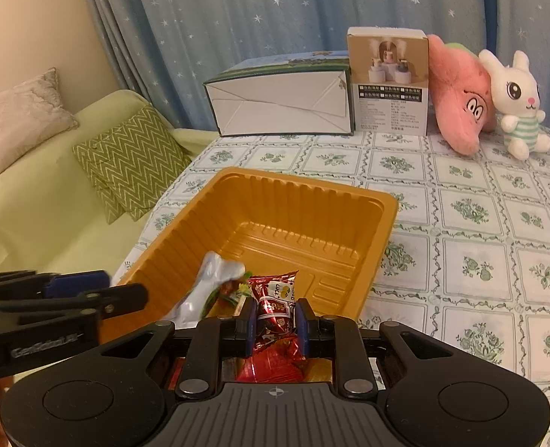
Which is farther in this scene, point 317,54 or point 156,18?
point 156,18

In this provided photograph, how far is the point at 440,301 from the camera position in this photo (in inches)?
8.95

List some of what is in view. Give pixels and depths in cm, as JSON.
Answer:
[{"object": "dark red snack packet", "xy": [275, 301], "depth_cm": 13.9}, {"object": "tray", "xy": [295, 204], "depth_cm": 30.8}]

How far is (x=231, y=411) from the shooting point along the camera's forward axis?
48mm

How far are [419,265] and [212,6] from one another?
1000 mm

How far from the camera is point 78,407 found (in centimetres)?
3.9

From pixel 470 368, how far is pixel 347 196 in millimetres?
228

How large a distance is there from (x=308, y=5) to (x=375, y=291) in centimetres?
76.5

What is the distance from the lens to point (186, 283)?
0.297 m

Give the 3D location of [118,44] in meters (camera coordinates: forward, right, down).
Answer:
(1.015, -0.765, -0.893)

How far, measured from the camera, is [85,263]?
895mm

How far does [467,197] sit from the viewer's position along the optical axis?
0.307 meters

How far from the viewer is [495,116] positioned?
36.3cm

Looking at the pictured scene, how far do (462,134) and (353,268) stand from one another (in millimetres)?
290

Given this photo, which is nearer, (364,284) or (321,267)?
(364,284)

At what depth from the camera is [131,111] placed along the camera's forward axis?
42.09 inches

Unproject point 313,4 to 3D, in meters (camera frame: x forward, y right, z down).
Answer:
(0.607, 0.105, -0.616)
